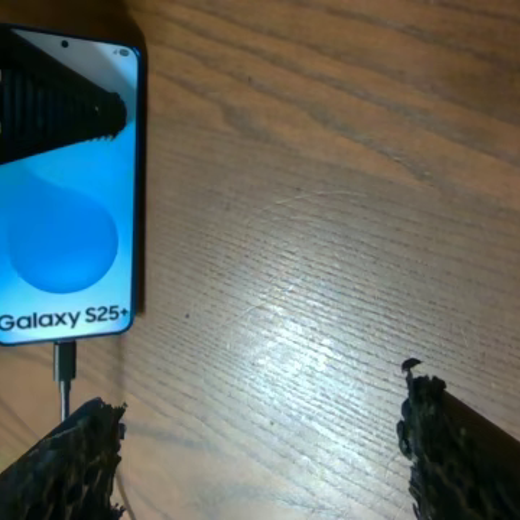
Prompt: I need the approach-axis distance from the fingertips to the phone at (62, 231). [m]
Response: approximately 0.152 meters

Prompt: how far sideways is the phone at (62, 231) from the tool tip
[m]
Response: left by 0.094 meters

